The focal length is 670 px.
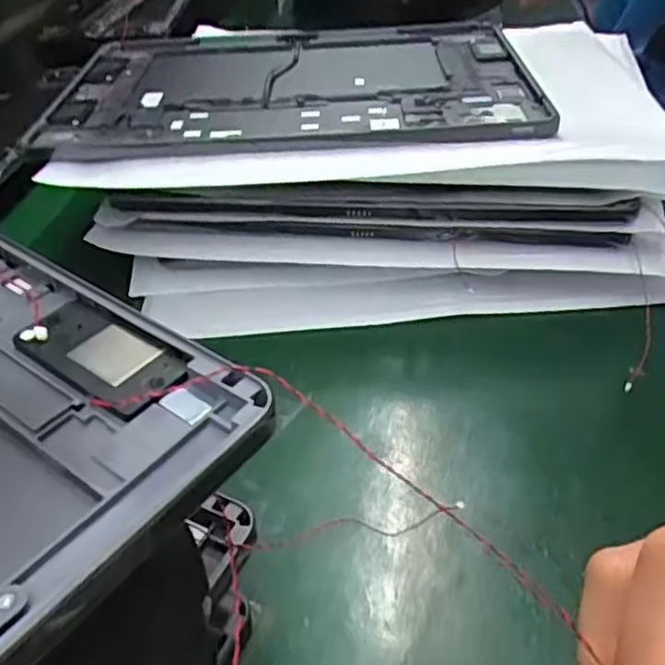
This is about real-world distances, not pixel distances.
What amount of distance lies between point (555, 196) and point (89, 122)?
0.763 feet

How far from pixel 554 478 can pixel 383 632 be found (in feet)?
0.283

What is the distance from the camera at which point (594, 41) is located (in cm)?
43.5

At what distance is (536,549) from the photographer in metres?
0.226

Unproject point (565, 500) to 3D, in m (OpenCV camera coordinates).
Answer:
(0.084, 0.060, 0.242)

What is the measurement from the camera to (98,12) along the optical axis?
2.177 feet

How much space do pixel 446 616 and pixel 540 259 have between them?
176 millimetres

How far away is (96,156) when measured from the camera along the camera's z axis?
320 millimetres

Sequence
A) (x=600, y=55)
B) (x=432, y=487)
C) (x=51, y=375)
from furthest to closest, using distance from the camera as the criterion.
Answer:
(x=600, y=55) → (x=432, y=487) → (x=51, y=375)

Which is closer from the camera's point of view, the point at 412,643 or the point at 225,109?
the point at 412,643

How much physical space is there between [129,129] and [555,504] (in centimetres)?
26.1

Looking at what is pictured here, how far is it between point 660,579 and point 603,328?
0.770 feet

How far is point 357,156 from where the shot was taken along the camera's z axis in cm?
31.7

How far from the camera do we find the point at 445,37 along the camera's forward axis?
436 millimetres

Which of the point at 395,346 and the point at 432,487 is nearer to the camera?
the point at 432,487

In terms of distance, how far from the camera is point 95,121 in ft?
1.123

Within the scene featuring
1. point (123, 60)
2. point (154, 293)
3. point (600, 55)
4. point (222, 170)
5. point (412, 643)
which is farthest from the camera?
point (600, 55)

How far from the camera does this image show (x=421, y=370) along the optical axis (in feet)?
1.097

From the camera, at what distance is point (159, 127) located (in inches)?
13.19

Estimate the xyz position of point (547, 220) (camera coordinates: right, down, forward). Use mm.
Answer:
(98, -51, 308)

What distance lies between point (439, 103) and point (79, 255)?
197 millimetres

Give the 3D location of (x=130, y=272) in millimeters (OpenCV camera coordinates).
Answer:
(-104, -31, 348)
